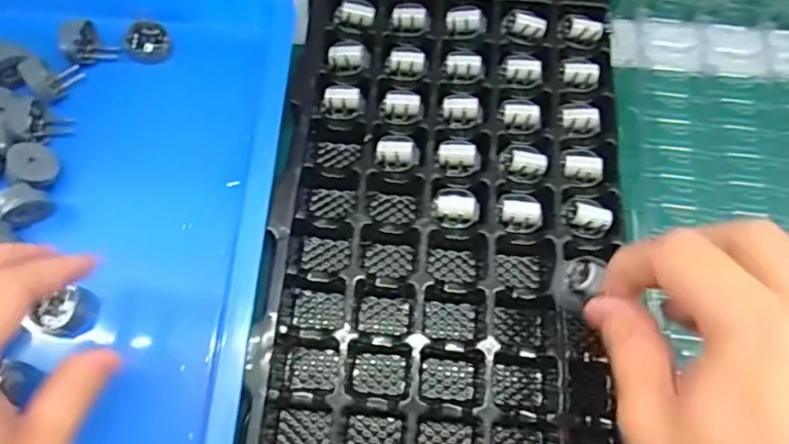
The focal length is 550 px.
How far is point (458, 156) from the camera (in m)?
0.33
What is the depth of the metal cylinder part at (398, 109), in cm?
34.7
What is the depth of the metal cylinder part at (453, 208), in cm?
33.1
